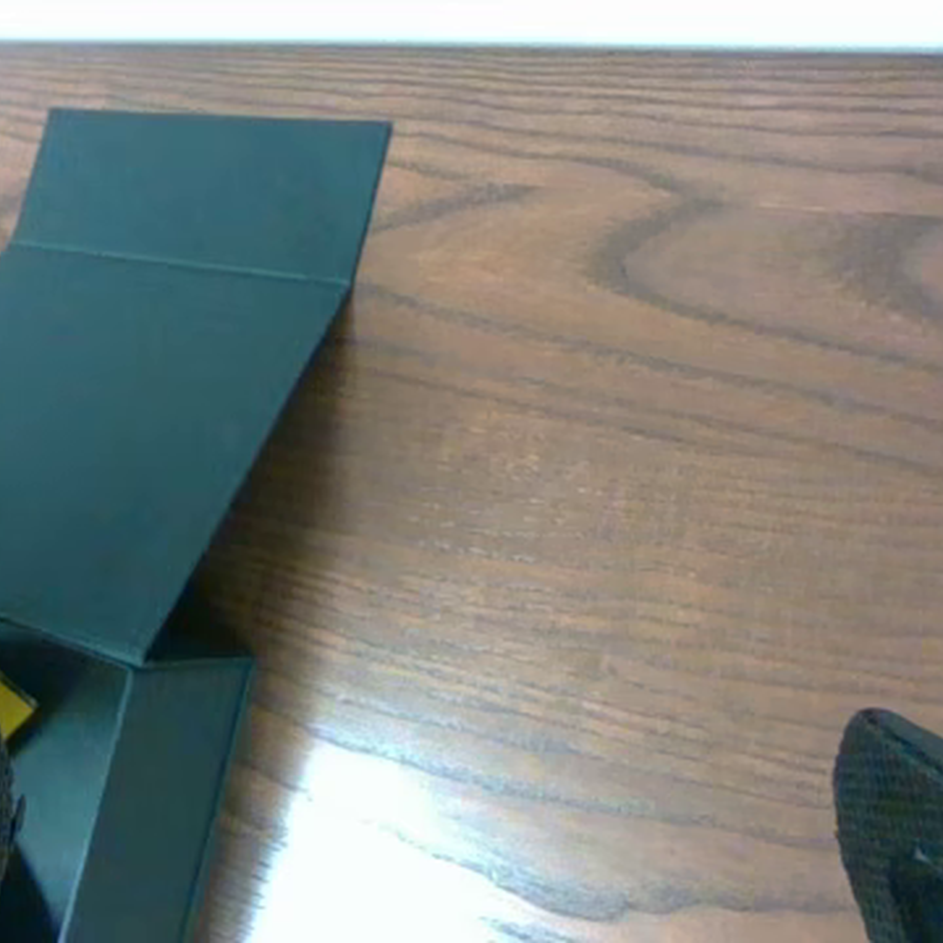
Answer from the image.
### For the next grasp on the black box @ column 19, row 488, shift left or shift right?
left

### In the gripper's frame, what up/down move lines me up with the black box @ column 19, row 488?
0.080 metres down

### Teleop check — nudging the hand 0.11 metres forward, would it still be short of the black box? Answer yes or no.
yes

